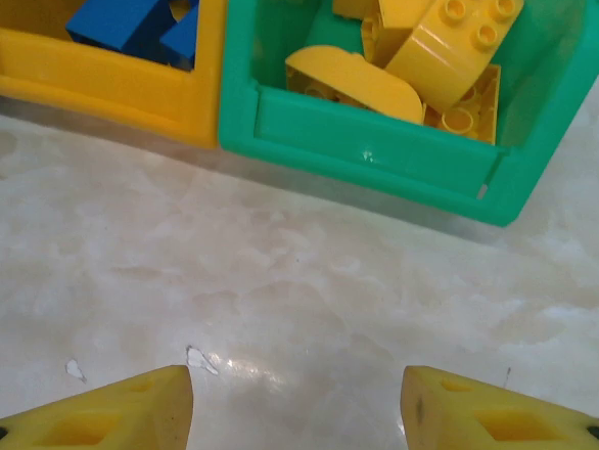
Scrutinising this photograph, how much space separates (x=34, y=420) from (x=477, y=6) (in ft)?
0.63

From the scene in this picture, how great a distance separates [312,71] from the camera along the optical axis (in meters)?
0.17

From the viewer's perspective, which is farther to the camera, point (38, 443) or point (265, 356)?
point (265, 356)

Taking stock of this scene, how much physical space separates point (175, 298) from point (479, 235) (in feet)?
0.45

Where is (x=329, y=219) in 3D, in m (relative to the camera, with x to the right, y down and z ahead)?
(0.014, -0.002, 0.185)

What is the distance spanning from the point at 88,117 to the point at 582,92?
217mm

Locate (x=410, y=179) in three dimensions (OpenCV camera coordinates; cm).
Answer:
(4.2, -1.7, 15.3)

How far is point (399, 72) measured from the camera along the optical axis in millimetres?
167

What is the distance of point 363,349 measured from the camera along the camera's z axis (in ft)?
0.54

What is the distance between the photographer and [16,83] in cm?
17.6

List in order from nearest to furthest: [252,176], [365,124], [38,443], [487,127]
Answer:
[38,443] < [365,124] < [487,127] < [252,176]

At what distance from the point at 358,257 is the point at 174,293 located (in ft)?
0.27

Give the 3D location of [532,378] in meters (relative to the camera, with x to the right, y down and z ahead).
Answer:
(0.092, 0.061, 0.157)

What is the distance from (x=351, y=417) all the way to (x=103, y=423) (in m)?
0.11

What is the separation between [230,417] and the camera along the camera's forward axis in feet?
0.51

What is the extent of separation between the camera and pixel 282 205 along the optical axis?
0.618 feet

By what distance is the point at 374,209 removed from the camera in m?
0.19

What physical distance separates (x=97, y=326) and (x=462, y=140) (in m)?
0.17

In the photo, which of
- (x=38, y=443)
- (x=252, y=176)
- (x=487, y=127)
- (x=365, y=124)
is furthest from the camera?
(x=252, y=176)

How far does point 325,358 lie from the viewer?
6.41 inches

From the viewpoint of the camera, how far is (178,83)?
0.527 feet

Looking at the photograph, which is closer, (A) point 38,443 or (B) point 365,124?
(A) point 38,443

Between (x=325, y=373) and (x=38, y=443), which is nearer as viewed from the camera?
(x=38, y=443)
